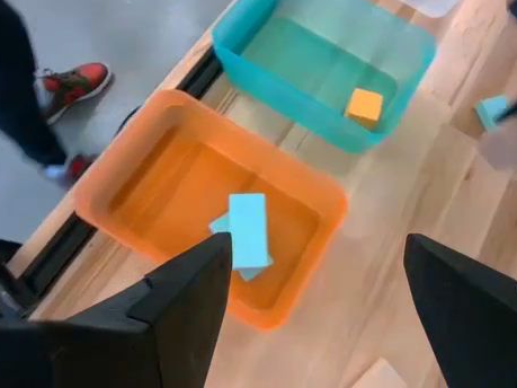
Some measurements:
**Which vertical direction in the image takes the gripper toward the teal tray seen at x=310, y=44, down or up?**
Up.

**Quick check: is the orange tray seen at x=183, y=158 within 23 inches of the fingertips on the gripper, as the crow flies? Return a boolean.**
True

**Is the orange block seen at x=363, y=111 positioned on the right of my jaws? Return a boolean.**
True

**Relative to the orange tray seen at x=183, y=158, tell me if the teal tray seen at x=310, y=44 is right or left in the image.**
Right.

**Image-space vertical direction needed to move the orange block seen at x=363, y=111 onto the teal tray seen at x=310, y=44: up or down?**
Up.

**If the gripper travels 30 inches the way it's pointing, do its fingertips stop short of the point level with the teal tray seen at x=310, y=44? Return a boolean.**
False

